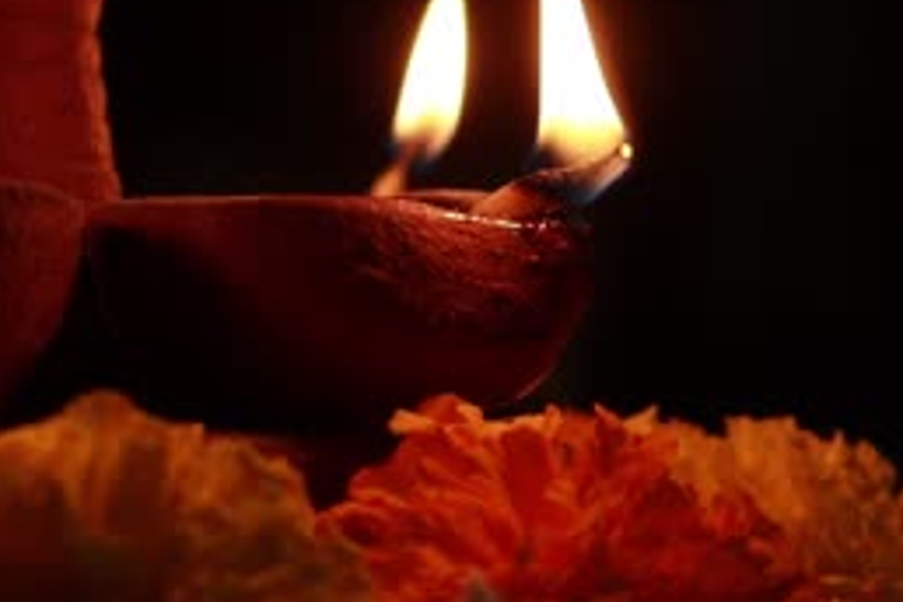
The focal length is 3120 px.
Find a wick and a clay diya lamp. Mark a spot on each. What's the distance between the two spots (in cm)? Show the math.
Wick: at (554, 187), depth ≈ 36.5 cm
Clay diya lamp: at (369, 274), depth ≈ 34.2 cm
Gap across the image ≈ 2.5 cm
Depth gap = 36.5 - 34.2 = 2.3 cm
Total distance = √(gap across the image² + depth gap²) = √(2.5² + 2.3²) = 3.4 cm
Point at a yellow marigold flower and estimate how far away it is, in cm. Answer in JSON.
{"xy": [827, 512], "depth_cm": 37.4}
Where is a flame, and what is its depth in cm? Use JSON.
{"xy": [568, 64], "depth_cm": 39.4}
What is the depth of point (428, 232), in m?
0.346
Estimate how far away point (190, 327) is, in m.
0.347
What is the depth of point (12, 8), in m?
0.400
